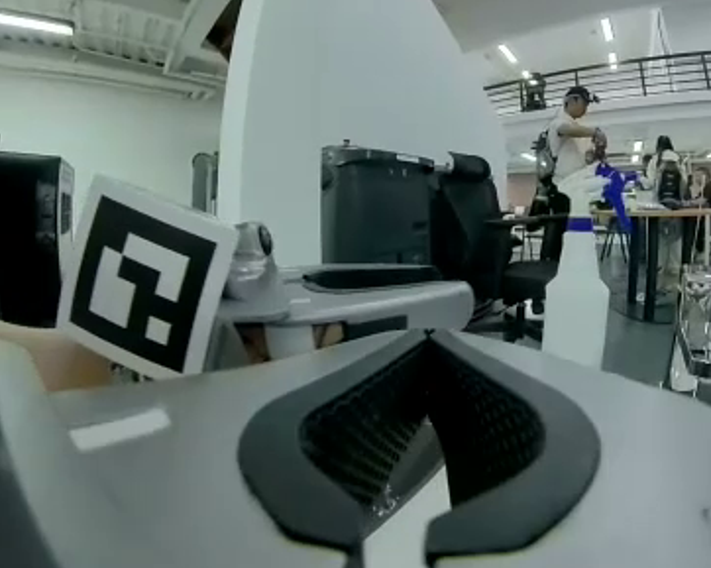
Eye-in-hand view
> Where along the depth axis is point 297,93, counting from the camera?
0.701 m
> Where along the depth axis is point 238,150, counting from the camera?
0.677 m
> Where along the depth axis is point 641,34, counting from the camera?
2.868 m
